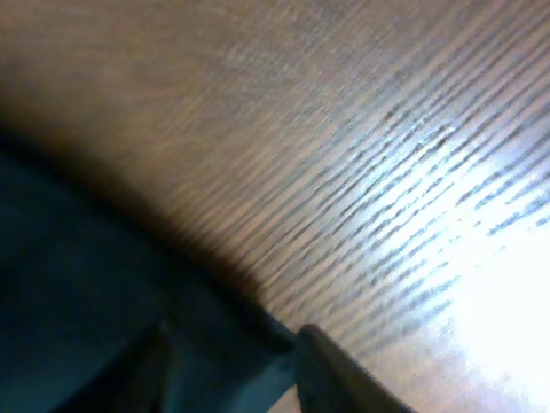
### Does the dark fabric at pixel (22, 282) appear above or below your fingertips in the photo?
above

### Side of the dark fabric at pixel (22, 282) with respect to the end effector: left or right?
left

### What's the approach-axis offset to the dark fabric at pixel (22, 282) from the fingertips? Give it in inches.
0.3

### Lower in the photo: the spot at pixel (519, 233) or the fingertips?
the fingertips

